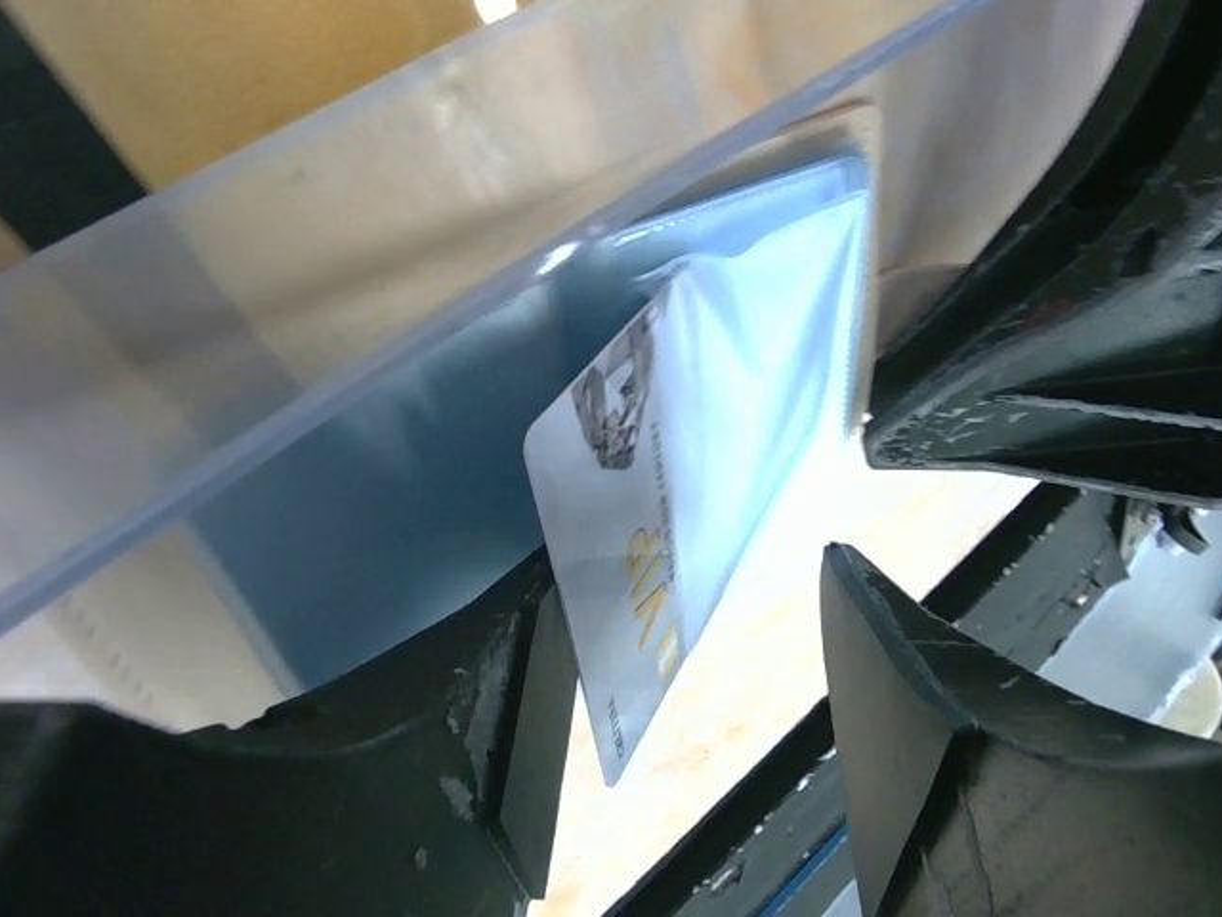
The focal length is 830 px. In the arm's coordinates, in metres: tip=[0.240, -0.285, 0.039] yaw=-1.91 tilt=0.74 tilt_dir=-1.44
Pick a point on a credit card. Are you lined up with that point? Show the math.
Credit card: at (640, 556)
Where the gripper would land if lowered vertically: (652, 530)
Gap right in the image ≈ -0.003 m
Gap up in the image ≈ -0.005 m
Image right, in the arm's axes = (cos(yaw), sin(yaw)) = (cos(-1.91), sin(-1.91)) = (-0.333, -0.943)
Image up, in the arm's axes = (-sin(yaw), cos(yaw)) = (0.943, -0.333)
Move = gap right × image right + gap up × image up = -0.003 × (-0.333, -0.943) + (-0.005) × (0.943, -0.333) = (-0.004, 0.004) m
Target = tip + move = (0.240, -0.285) + (-0.004, 0.004) = (0.236, -0.281) m
Distance to move = √((-0.004)² + 0.004²) = 0.006 m
Lined up (within 0.02 m)? 0.006 < 0.02, so yes
